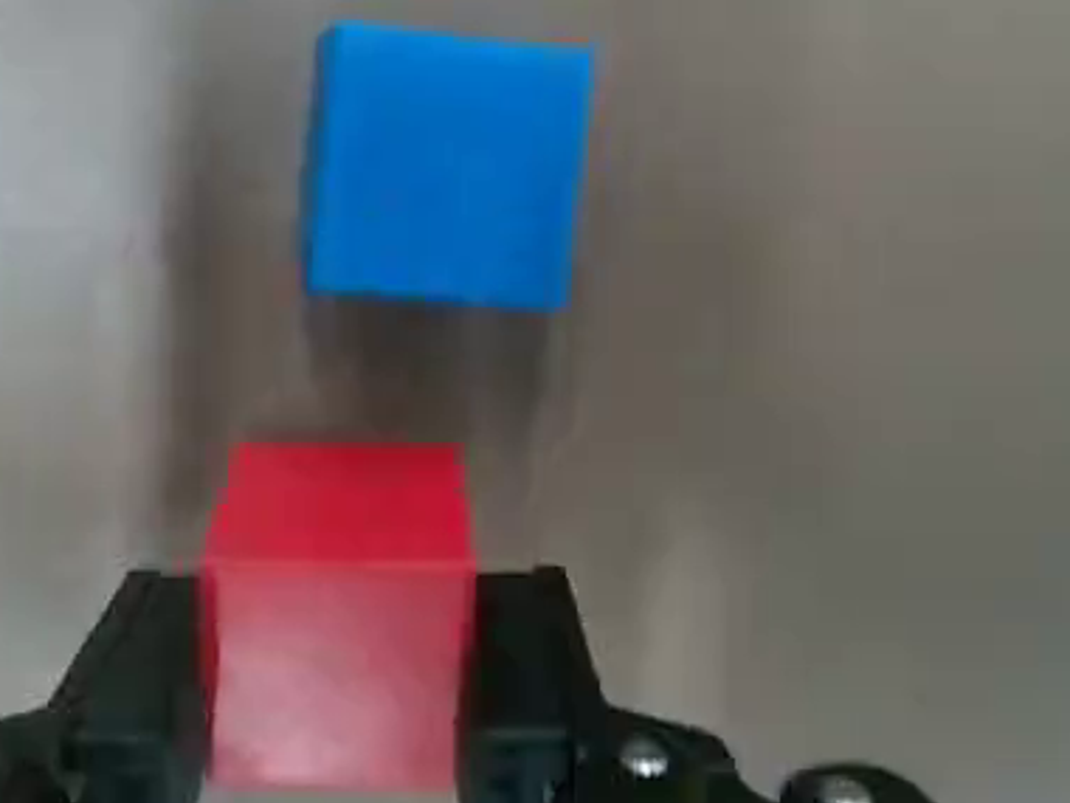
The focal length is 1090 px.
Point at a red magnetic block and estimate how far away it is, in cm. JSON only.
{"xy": [336, 615], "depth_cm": 12.7}
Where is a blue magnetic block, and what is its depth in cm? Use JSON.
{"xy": [446, 164], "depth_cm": 14.0}
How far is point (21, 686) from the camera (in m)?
0.179
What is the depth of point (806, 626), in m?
0.200
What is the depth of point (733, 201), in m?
0.183
